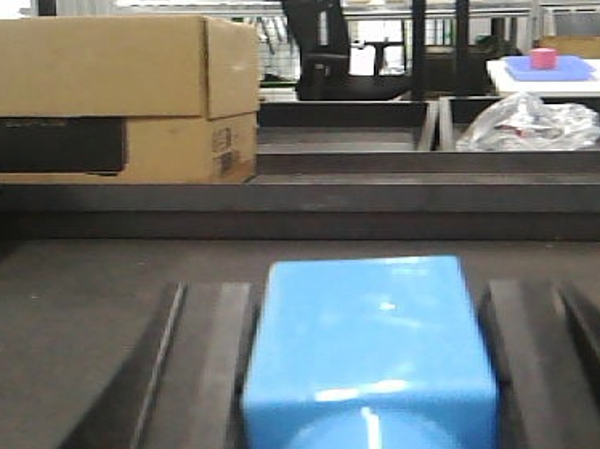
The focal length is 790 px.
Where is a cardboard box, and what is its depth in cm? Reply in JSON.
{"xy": [111, 98], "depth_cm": 100.6}
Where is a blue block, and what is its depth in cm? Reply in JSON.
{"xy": [371, 398], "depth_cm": 8.6}
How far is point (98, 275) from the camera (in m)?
0.925
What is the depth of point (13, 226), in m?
1.034
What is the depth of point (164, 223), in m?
1.018
